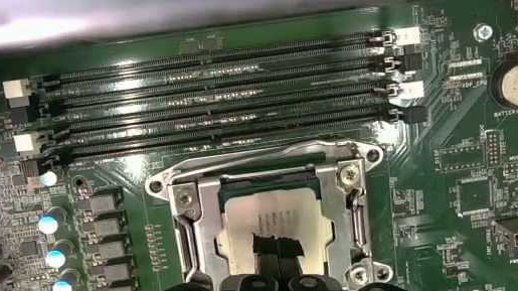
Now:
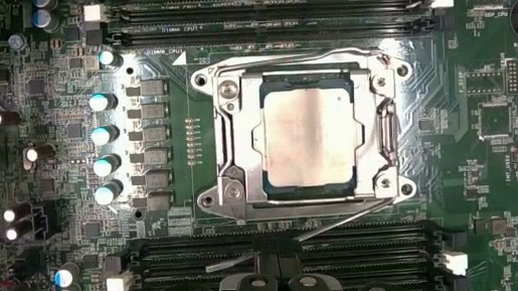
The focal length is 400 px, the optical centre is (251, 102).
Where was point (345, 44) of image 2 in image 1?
[309, 133]
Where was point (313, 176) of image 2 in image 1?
hidden
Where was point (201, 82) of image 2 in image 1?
[157, 187]
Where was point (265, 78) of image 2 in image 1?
[223, 182]
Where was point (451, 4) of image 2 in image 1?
[421, 94]
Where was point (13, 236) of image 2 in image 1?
out of view
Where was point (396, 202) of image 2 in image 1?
hidden
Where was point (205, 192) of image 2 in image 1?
out of view
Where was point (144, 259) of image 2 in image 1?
out of view
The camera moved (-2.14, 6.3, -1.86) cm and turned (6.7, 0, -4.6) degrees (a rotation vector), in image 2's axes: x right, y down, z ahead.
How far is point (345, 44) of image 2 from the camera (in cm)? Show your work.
In image 1: (309, 133)
Lens distortion: small
Corrected for the turn = (309, 133) rotated by (-6.7, 0, 4.6) degrees = (305, 185)
Disparity in y = 185 − 44 = 141 px
Pixels from centre = 185 − 102 = 83 px
Depth = (focal length × move down − pixels from centre × move ahead) / disparity = (400 × 6.3 − 83 × (-1.86)) / 141 = (2520 − (-154.38)) / 141 = 2674.38 / 141 = 19.0 cm
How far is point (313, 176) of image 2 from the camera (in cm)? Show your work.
In image 1: hidden, so can't triangulate
Estimated depth ≈ 18.2 cm
